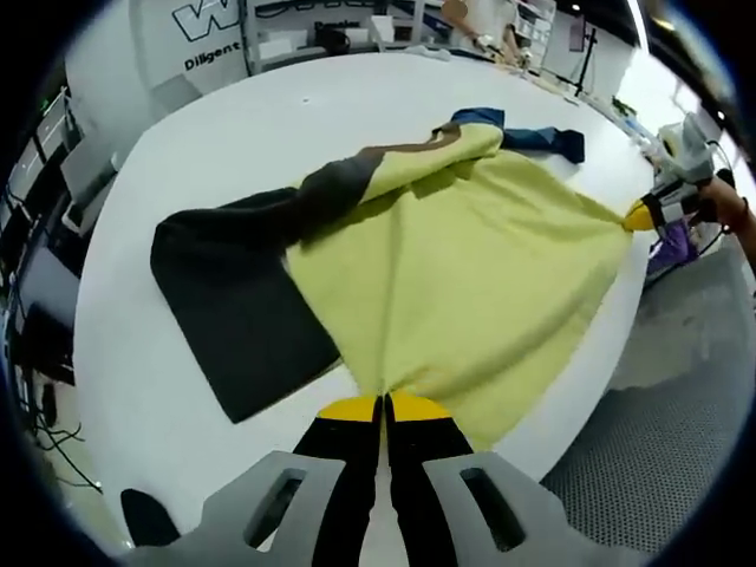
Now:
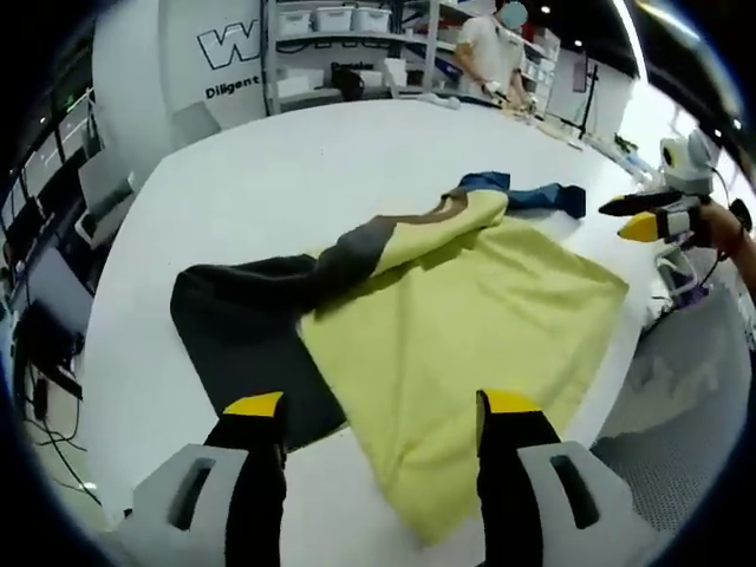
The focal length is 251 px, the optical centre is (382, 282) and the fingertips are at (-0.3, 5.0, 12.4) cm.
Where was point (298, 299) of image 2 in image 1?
[282, 230]
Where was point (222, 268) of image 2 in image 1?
[203, 211]
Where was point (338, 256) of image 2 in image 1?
[324, 182]
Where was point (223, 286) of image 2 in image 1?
[204, 227]
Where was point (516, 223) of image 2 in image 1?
[513, 156]
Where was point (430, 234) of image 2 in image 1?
[421, 161]
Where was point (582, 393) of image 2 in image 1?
[587, 326]
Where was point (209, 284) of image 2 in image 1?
[190, 228]
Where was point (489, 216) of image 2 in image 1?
[484, 147]
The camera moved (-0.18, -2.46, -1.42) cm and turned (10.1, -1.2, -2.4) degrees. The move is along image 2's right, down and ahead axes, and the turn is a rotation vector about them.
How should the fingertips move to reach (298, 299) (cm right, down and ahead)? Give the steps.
Same point in image 1: (282, 230)
Lens distortion: too large to triangulate
Estimated depth ≈ 19.3 cm
Right of the camera ≈ -6.8 cm
Down from the camera ≈ 1.3 cm
From the fingertips = (right, down, depth) - fingertips = (-6.8, 1.3, 19.3) - (-0.3, 5.0, 12.4) = (-6.5, -3.7, 6.9) cm
Between the fingers? no
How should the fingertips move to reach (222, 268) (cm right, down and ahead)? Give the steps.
Same point in image 1: (203, 211)
Lens distortion: too large to triangulate
Estimated depth ≈ 19.1 cm
Right of the camera ≈ -14.3 cm
Down from the camera ≈ -1.3 cm
From the fingertips = (right, down, depth) - fingertips = (-14.3, -1.3, 19.1) - (-0.3, 5.0, 12.4) = (-14.0, -6.3, 6.7) cm
Between the fingers? no
